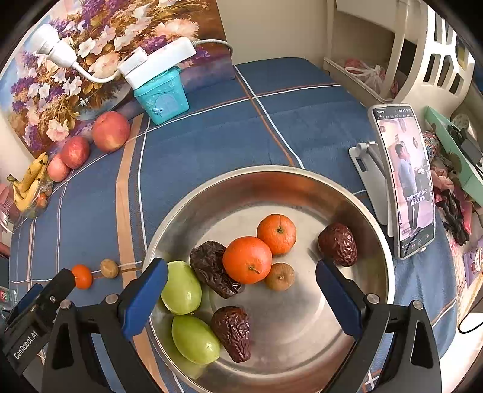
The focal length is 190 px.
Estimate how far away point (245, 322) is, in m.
0.128
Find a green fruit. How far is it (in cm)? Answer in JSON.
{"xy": [181, 292], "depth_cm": 13.6}
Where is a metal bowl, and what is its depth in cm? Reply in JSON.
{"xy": [301, 345], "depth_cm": 13.0}
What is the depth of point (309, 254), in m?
0.165
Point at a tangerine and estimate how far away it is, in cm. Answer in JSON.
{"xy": [247, 258], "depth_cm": 13.1}
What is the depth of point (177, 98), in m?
0.251
